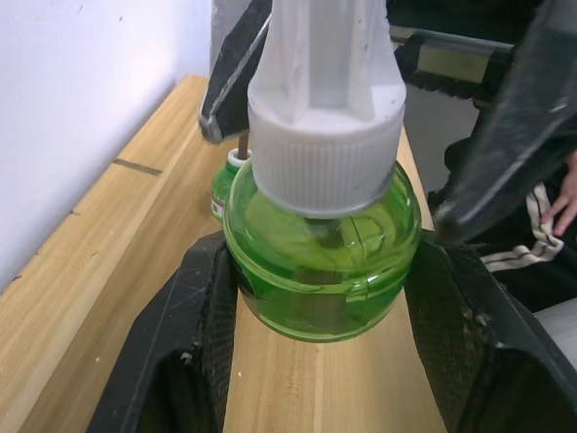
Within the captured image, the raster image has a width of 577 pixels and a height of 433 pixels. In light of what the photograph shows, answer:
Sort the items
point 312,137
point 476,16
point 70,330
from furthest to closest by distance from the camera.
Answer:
point 70,330, point 476,16, point 312,137

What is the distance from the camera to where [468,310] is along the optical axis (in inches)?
2.49

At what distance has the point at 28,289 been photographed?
0.222m

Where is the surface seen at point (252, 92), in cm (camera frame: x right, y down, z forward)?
(-0.6, -2.0, 6.1)

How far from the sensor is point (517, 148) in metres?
0.061

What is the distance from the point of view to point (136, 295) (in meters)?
0.231

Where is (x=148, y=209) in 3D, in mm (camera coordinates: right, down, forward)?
(-104, -6, 285)

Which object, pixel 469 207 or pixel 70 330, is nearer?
pixel 469 207

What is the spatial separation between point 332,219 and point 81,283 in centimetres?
21.3

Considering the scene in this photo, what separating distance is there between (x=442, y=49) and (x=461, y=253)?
2.37 inches

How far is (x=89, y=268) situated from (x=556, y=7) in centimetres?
25.3

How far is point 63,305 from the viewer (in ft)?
0.717

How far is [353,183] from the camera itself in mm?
61

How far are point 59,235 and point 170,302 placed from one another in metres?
0.230

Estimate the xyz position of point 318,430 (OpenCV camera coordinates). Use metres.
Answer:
(0.014, 0.104, 0.189)

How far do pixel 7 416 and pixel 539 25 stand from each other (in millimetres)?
238

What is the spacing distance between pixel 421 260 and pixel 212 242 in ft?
0.144

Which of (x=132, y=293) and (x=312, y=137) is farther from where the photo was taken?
(x=132, y=293)

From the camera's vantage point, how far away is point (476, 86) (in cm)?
10.6

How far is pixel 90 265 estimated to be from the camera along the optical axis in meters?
0.241

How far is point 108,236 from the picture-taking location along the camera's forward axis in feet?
0.853

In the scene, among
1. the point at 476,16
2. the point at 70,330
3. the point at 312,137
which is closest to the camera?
the point at 312,137
